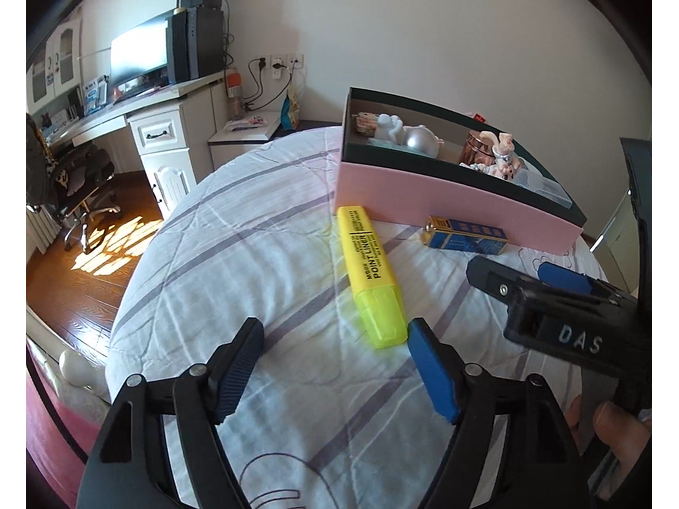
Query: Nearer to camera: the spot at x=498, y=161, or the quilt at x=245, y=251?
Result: Should be the quilt at x=245, y=251.
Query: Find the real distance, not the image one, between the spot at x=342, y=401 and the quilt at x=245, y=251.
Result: The distance is about 10.6 centimetres.
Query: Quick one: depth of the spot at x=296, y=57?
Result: Approximately 90.9 centimetres.
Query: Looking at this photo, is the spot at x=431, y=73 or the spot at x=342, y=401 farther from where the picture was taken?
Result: I'd go with the spot at x=431, y=73.
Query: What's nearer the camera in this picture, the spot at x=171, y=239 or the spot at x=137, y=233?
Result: The spot at x=171, y=239 is closer.
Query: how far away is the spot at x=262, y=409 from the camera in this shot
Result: It's roughly 9.0 centimetres from the lens.
